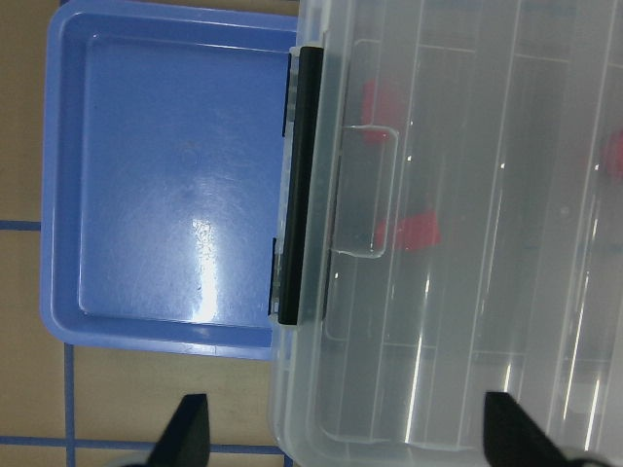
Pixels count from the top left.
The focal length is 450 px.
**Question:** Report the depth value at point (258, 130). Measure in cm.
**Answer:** That's 45.4 cm.

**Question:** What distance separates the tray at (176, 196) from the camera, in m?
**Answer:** The camera is 0.460 m from the tray at (176, 196).

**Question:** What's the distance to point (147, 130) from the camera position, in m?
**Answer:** Roughly 0.452 m from the viewpoint.

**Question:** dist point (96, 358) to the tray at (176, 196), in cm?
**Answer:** Close to 19.4 cm.

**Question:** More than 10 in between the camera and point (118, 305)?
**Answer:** yes

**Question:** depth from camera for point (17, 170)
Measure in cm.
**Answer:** Somewhere near 45.6 cm.

